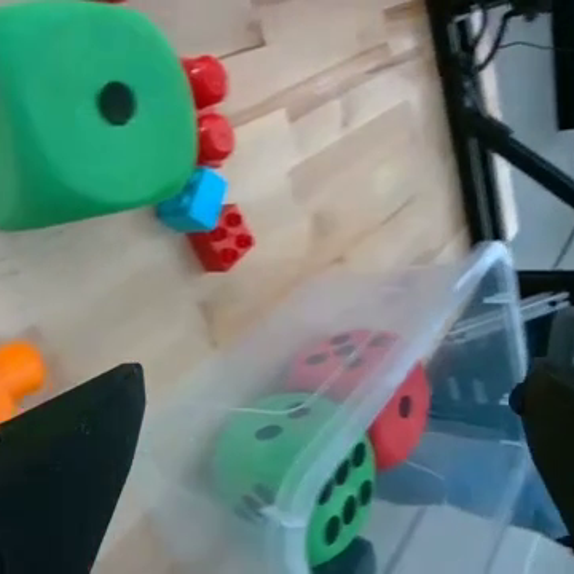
one word, left or right: which side of the single-stud blue block at (188, 212) is the green die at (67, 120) on in the picture?
left
To head to the green die, should the single-stud blue block at (188, 212) move down or up in the image?
up
would the green die travel farther from the camera or closer to it on its way to the single-stud blue block at (188, 212)?
farther
